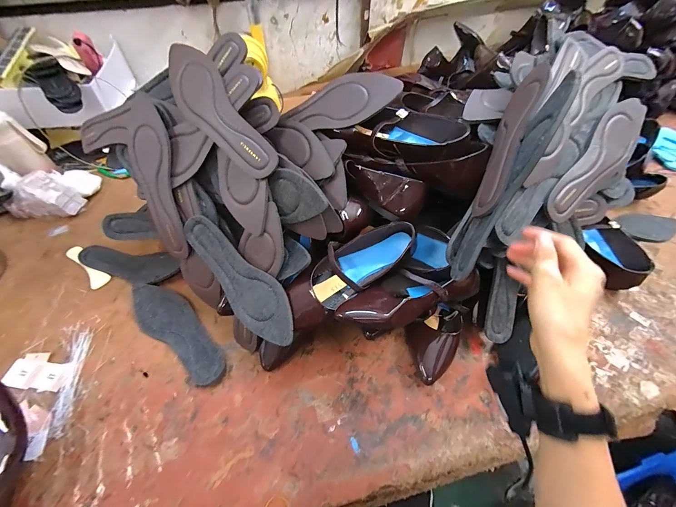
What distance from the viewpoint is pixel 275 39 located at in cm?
93.3

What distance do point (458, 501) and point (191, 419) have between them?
36.42 inches

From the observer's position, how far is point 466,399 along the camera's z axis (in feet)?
1.480

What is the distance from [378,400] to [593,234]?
0.545 m

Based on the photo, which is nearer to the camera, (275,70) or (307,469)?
(307,469)

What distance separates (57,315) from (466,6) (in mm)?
1442

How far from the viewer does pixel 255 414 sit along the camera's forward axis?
44.7 centimetres

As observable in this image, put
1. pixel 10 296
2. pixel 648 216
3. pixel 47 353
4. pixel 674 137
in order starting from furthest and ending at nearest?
pixel 674 137
pixel 648 216
pixel 10 296
pixel 47 353

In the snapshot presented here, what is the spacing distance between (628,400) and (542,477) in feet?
1.028

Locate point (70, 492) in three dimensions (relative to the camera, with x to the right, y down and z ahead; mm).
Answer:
(-372, 332, 394)

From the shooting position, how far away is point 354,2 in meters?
0.910

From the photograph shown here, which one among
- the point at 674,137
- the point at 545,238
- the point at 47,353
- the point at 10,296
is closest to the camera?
the point at 545,238

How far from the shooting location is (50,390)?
472 mm

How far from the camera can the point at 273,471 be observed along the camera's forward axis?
0.405 m

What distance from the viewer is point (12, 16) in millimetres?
760

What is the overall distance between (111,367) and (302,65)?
104.6cm

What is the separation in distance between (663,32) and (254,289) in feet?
4.146

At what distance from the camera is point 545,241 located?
29.3cm

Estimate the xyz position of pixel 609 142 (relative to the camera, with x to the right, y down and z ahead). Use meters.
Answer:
(0.415, -0.170, 0.435)

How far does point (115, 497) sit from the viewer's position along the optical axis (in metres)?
0.392

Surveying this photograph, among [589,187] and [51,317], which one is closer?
[589,187]

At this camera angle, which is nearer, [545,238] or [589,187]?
[545,238]

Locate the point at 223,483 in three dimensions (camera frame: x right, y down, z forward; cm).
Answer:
(-16.0, 32.2, 39.7)
